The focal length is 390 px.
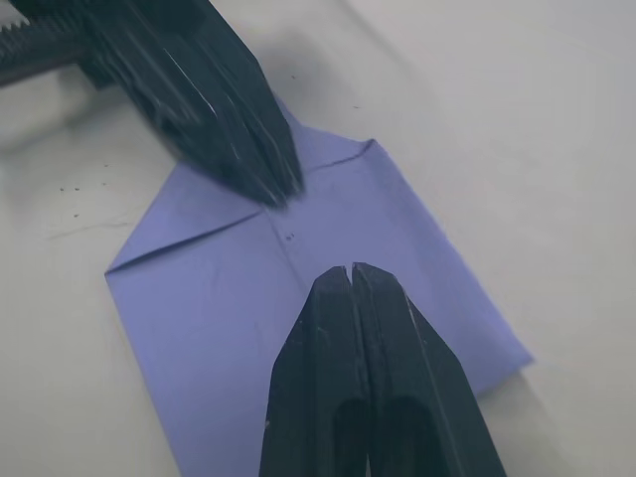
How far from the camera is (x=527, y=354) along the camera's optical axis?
10.2 cm

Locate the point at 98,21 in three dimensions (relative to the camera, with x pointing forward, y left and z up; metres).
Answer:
(0.104, 0.059, 0.058)

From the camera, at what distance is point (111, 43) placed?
0.104 m

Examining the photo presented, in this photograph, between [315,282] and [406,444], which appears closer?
[406,444]

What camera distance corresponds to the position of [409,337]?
66 millimetres

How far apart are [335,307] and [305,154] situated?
0.238 ft

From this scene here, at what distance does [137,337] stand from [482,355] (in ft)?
0.290

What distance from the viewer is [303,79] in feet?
0.500

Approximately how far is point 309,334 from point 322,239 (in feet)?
0.163

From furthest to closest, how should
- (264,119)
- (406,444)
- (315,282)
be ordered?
(264,119) > (315,282) > (406,444)

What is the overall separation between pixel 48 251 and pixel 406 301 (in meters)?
0.108

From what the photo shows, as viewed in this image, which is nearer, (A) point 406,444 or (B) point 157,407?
(A) point 406,444

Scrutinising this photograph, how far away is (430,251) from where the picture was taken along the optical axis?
0.115m

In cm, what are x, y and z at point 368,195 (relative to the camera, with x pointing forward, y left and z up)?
(12.5, -1.6, 1.3)

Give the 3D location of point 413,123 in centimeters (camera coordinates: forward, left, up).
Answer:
(14.2, -3.5, 4.1)

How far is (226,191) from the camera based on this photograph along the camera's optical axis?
121 mm

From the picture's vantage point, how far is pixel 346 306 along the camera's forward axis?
2.84 inches

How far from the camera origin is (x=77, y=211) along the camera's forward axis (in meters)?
0.122

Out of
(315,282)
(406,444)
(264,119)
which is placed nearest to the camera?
(406,444)

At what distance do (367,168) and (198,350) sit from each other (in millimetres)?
77

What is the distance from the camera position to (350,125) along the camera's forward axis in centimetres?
14.0

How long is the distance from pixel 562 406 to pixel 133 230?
0.418 feet
